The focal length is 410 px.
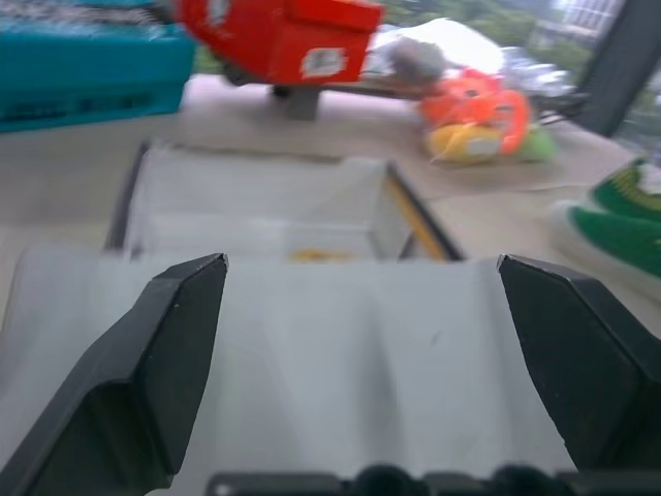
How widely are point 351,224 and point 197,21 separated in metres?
0.307

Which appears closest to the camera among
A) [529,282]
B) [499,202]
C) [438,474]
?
[438,474]

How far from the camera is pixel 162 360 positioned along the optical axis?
0.066 m

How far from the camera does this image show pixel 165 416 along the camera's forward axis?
0.066 m

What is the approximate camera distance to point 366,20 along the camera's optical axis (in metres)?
0.416

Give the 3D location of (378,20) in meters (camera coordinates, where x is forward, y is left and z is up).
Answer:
(0.425, -0.051, 0.242)

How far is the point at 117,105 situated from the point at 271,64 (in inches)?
5.85

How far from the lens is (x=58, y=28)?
31.0cm

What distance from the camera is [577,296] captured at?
0.075 m

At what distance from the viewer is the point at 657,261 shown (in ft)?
1.131

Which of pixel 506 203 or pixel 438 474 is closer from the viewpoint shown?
pixel 438 474

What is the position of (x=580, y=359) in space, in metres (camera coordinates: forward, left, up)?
(0.073, -0.045, -0.020)

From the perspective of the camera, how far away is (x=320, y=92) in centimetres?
48.2

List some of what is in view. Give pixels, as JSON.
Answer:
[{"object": "lid", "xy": [341, 352]}]

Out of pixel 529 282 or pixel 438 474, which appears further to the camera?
pixel 529 282

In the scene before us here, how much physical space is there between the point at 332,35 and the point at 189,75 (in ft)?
0.480

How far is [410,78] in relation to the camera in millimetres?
500

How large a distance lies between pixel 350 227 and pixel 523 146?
337 mm
